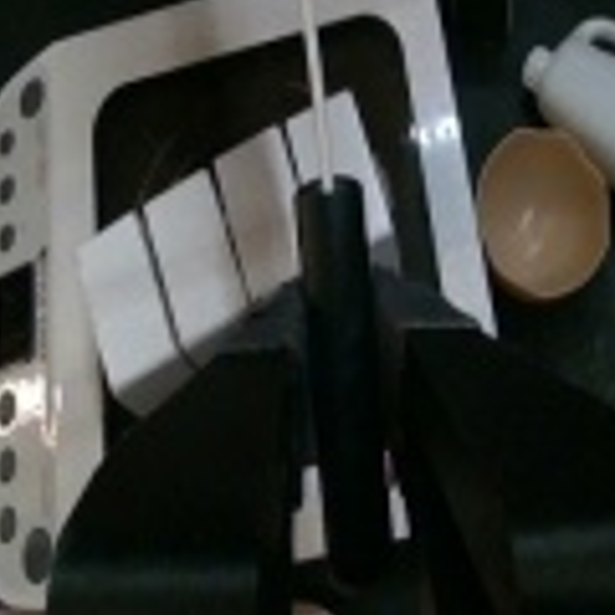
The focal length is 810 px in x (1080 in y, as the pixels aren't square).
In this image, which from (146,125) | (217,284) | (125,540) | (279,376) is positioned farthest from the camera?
(146,125)

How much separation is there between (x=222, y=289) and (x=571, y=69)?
5.35 inches

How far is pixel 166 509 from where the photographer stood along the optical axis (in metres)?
0.079

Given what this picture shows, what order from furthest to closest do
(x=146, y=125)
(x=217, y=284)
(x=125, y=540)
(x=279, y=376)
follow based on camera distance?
(x=146, y=125), (x=217, y=284), (x=279, y=376), (x=125, y=540)

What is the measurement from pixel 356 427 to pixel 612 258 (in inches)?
7.02

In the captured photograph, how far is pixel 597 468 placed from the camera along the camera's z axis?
81 millimetres

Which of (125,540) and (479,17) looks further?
(479,17)

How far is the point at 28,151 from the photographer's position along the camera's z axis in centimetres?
29.0

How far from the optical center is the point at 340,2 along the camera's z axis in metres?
0.278

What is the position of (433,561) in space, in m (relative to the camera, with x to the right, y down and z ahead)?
(0.018, 0.026, 0.116)

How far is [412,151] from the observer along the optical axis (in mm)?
265

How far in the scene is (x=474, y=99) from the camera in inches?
11.55

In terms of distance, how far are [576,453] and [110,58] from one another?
0.241 m

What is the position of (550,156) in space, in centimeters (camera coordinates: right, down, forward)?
(8.1, -3.8, 26.5)

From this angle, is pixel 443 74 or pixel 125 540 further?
pixel 443 74

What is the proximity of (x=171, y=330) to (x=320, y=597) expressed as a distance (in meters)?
0.086

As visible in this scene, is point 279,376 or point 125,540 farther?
point 279,376

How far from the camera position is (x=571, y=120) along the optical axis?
0.270 metres

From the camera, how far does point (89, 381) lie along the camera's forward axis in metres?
0.262

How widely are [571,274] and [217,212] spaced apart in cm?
11.5

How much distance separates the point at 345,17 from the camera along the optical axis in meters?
0.277

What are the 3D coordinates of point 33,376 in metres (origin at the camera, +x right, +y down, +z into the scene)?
(-0.092, 0.017, 0.270)

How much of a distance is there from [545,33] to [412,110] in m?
0.066
